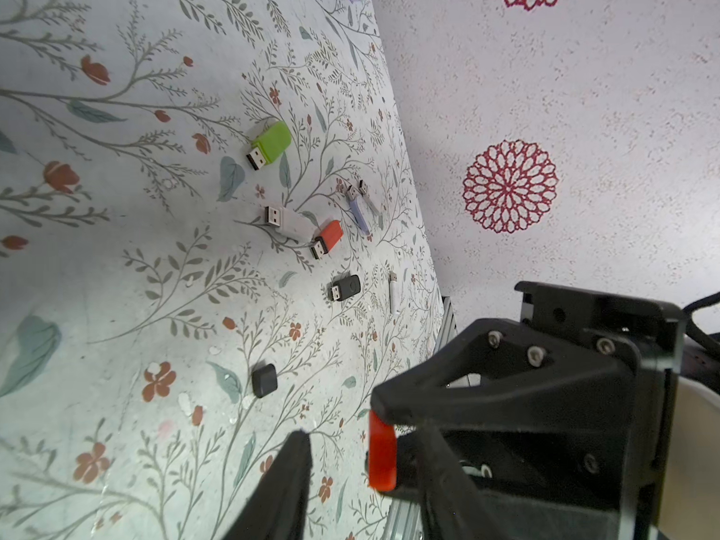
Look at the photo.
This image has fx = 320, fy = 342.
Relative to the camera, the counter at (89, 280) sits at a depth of 14.2 cm.
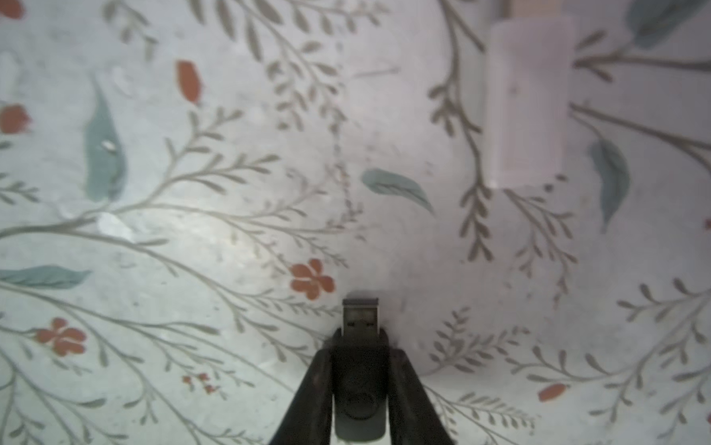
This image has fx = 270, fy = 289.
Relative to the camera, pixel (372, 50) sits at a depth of 6.9 cm.
